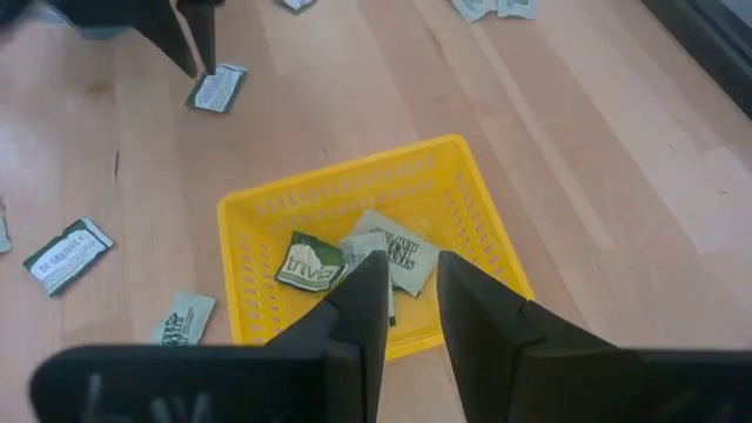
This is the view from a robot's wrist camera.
How far is it, along the gripper's heading, from the fingertips to the Truvia packet located at <61, 262>? Use a full sentence. The Truvia packet located at <61, 262> lies ahead of the gripper tips, along the gripper axis, by 14.5cm.
Does the extended centerline of the gripper come within 5cm of the yellow tray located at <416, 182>? True or false? true
Left/right offset of the Truvia packet located at <61, 262> with respect to the end effector? Use a full sentence. The side offset from the fingertips to the Truvia packet located at <61, 262> works out to 23.8cm to the left.
Along the approach direction, how far is the yellow tray past the fingertips? Use a full sentence. Measured along the approach axis, the fingertips are short of the yellow tray by 14.9cm.
